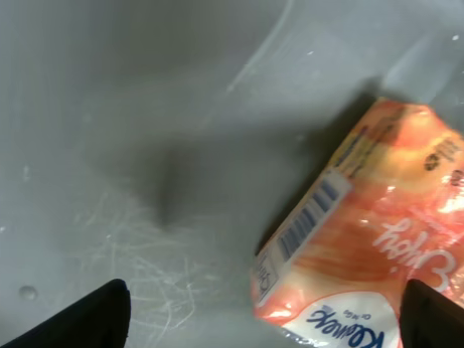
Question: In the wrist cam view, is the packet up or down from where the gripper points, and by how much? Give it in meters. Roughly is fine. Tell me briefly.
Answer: Should be 0.01 metres up.

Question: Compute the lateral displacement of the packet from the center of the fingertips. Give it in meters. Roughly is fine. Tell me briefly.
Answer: Roughly 0.03 metres right for the packet.

